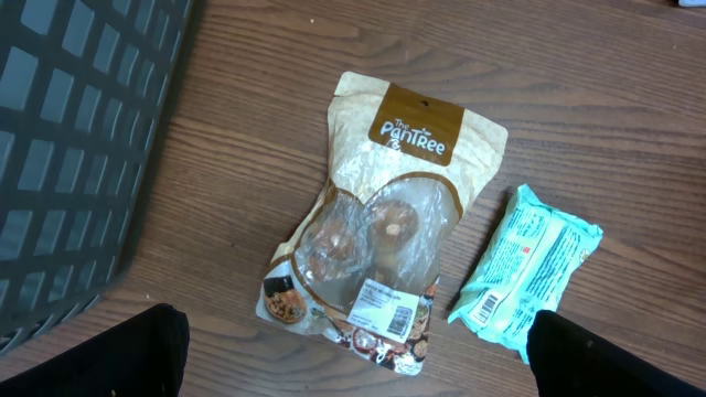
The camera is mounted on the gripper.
Of the Pantree pouch near (x=349, y=288) and the green packet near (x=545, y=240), the one with less distance to the fingertips is the Pantree pouch.
Measured from the fingertips, the barcode strip near (x=403, y=313) is 0.192 m away.
From the wrist cam's viewpoint, getting the tool on the grey basket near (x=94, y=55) means going up.
The sideways correction needed to align the end effector with the grey basket is 0.141 m left.
The approach depth from the fingertips to the grey basket is about 0.136 m.
